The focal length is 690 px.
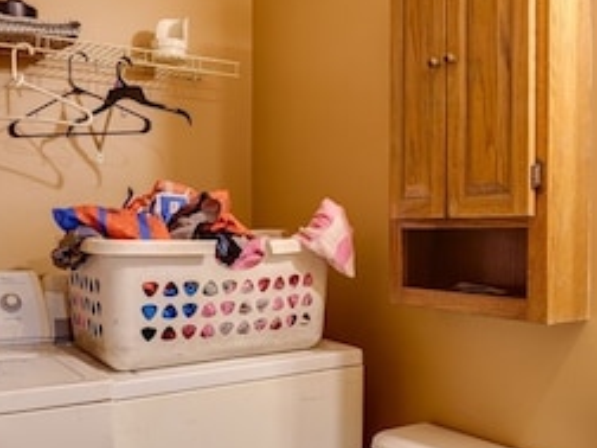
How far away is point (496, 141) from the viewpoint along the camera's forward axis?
1389mm

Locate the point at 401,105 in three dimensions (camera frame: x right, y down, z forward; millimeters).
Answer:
(240, -277, 1620)

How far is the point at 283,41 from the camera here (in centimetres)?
237

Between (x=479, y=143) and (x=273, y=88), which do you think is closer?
(x=479, y=143)

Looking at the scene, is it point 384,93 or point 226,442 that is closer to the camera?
point 226,442

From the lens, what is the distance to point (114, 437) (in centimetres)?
148

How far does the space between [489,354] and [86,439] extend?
931 millimetres

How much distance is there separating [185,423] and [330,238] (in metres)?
0.56

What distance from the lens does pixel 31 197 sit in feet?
6.92

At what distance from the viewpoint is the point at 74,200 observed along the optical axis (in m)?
2.18

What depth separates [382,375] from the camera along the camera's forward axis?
198 centimetres

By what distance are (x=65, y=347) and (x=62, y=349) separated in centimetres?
3

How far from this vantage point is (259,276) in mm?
1706

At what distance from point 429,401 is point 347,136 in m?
0.80

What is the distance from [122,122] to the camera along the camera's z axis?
2.26m

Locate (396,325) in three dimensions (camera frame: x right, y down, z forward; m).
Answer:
(0.27, 0.28, 1.93)

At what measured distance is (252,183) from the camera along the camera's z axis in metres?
2.54

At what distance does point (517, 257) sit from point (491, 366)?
10.7 inches

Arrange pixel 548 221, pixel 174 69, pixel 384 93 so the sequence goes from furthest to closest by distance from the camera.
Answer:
pixel 174 69 > pixel 384 93 > pixel 548 221

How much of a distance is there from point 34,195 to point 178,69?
62 centimetres

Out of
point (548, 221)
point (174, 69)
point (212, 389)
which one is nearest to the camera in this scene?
point (548, 221)

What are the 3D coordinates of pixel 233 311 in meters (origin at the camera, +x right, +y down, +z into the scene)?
(-0.16, 0.21, 1.68)
